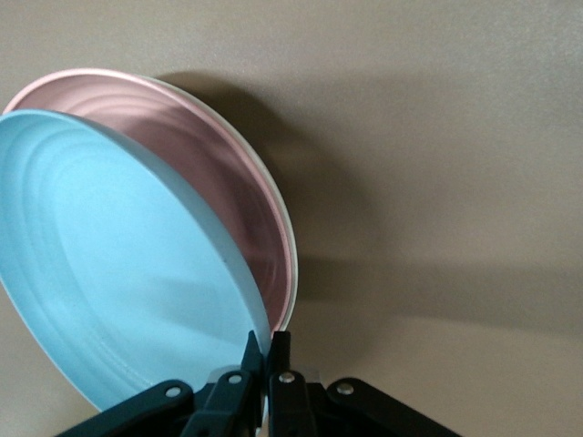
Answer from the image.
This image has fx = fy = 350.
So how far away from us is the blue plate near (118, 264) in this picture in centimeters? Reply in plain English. Depth: 18.8 cm.
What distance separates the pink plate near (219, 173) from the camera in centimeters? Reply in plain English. Looks like 19.4 cm.
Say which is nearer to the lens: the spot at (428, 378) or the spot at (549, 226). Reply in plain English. The closer one is the spot at (549, 226).
